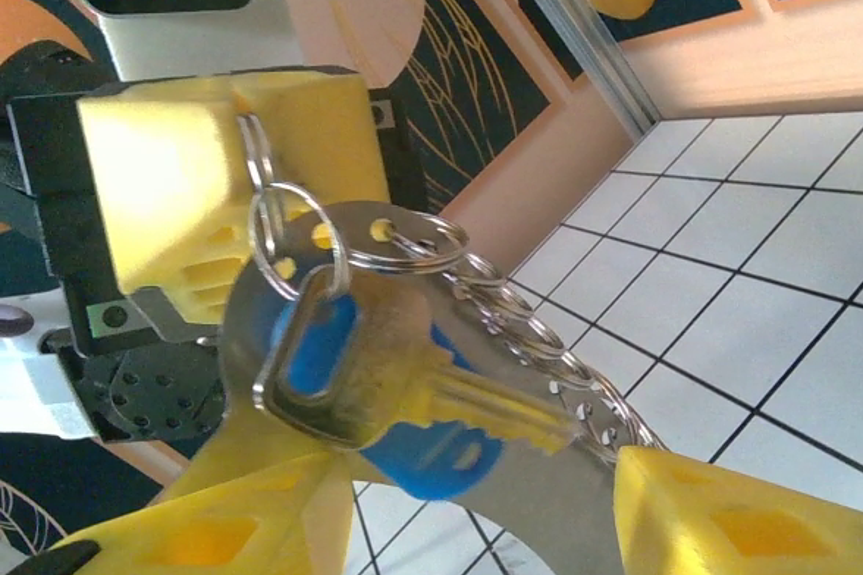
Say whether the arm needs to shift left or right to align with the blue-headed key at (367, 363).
left
